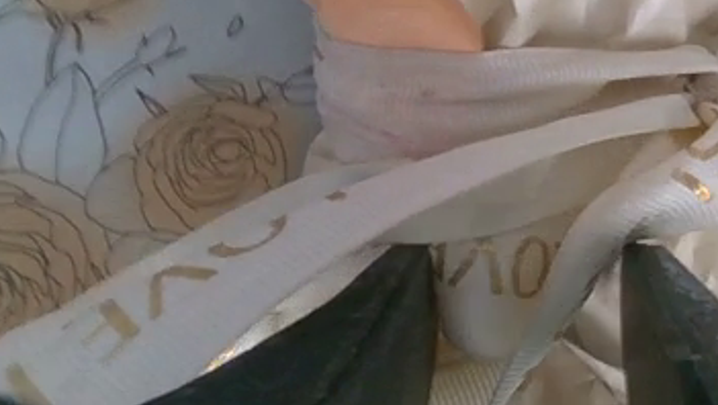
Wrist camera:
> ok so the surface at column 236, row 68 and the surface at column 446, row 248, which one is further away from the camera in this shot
surface at column 236, row 68
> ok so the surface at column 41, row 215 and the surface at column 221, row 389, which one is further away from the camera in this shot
surface at column 41, row 215
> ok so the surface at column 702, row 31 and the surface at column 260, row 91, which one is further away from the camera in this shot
surface at column 260, row 91
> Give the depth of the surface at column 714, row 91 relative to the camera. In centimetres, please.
13.1
